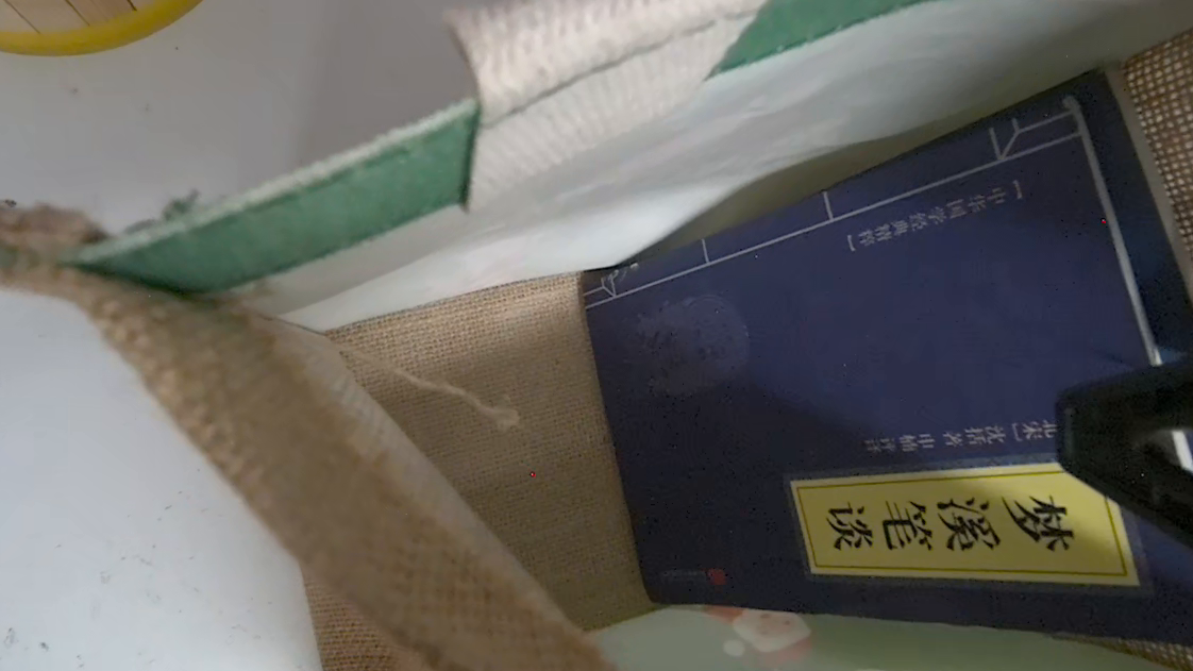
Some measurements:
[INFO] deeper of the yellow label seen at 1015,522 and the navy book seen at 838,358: navy book
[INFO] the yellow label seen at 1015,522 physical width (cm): 3.1
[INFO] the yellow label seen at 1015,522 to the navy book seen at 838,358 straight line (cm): 6.4
